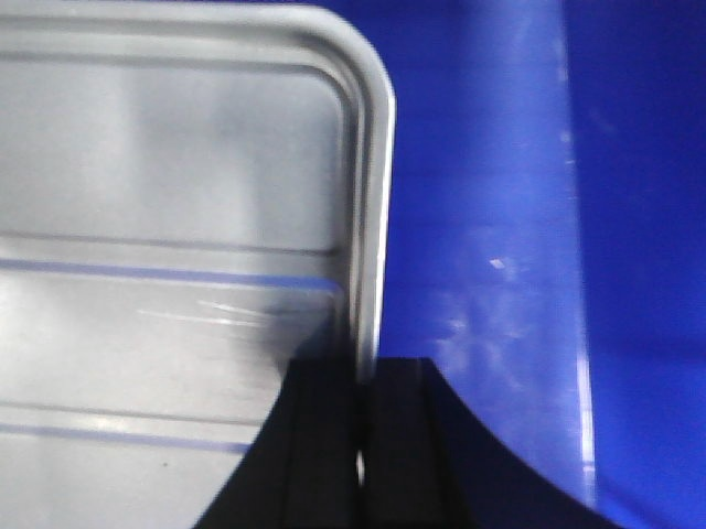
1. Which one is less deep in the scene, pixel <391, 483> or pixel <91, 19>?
Pixel <391, 483>.
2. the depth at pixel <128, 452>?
~13.5 cm.
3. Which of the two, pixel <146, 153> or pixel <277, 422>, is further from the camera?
Pixel <146, 153>.
